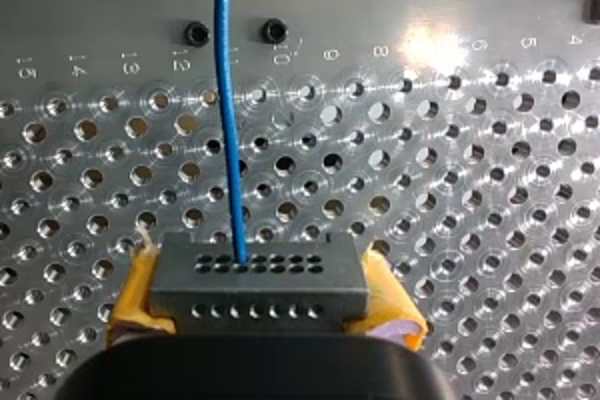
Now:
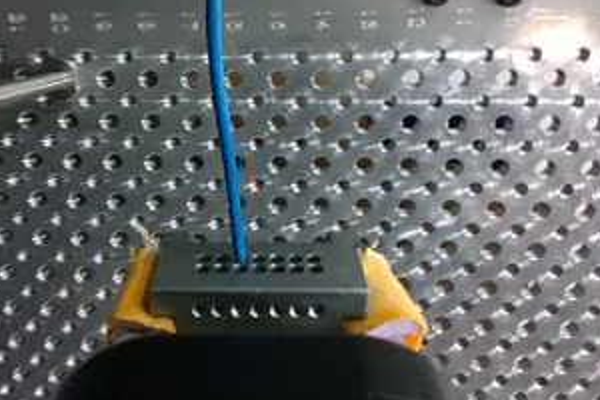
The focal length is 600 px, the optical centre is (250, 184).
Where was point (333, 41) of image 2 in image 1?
[91, 88]
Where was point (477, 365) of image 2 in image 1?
out of view
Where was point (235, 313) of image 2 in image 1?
moved
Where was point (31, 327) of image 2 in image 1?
out of view
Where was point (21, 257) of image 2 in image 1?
out of view
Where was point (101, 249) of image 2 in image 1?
out of view
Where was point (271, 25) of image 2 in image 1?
[17, 74]
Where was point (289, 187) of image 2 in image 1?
[65, 251]
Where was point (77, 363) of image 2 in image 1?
out of view
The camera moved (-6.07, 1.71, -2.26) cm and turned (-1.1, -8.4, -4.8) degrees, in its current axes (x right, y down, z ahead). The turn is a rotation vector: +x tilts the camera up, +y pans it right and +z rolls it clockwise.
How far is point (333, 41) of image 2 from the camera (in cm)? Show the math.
Same point in image 1: (91, 88)
Lens distortion: small
Corrected for the turn = (91, 88) rotated by (1.1, 8.4, 4.8) degrees = (191, 70)
Shift in x = 191 - 333 = -142 px
Pixels from centre = 191 - 250 = -59 px
Depth = (focal length * move right - pixels from centre * move ahead) / shift = (600 * (-6.07) - (-59) * (-2.26)) / (-142) = (-3642 - 133.34) / (-142) = -3775.34 / (-142) = 26.6 cm
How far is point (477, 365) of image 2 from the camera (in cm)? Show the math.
Same point in image 1: out of view, so can't triangulate
Depth ~ 30.5 cm
